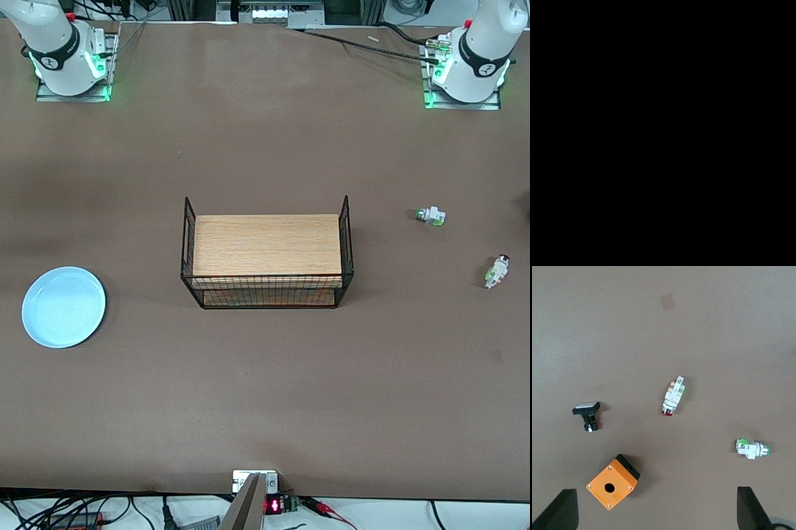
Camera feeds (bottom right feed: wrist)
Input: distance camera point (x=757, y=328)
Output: Approx. 20.7 in.
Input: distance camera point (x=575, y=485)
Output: Approx. 25.7 in.
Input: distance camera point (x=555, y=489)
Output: Approx. 26.1 in.
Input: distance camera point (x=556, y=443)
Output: Approx. 25.2 in.
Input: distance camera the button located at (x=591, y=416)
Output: Approx. 23.4 in.
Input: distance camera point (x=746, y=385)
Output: Approx. 21.7 in.
